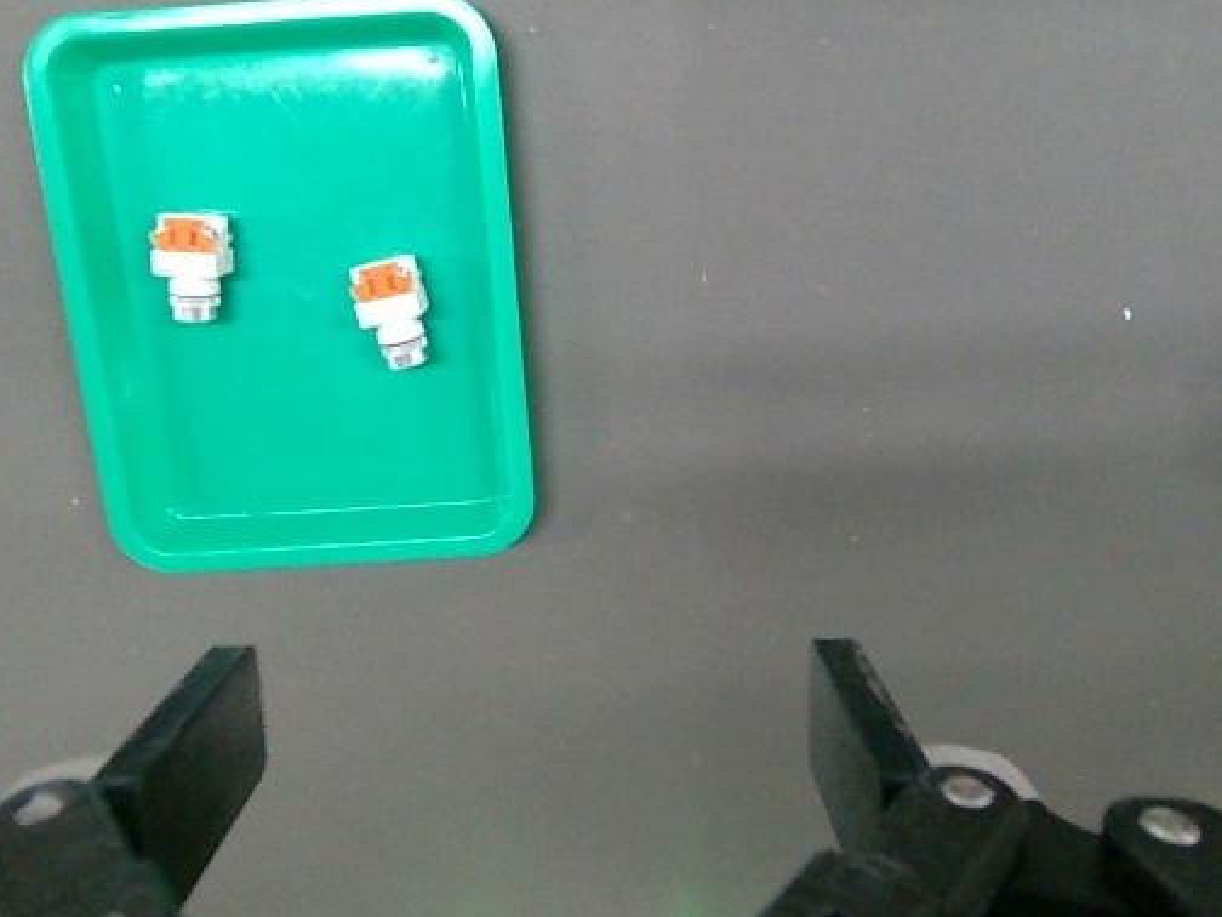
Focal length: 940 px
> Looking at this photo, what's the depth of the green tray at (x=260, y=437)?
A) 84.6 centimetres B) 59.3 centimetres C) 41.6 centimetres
B
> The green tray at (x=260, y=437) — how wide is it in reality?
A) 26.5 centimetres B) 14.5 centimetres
A
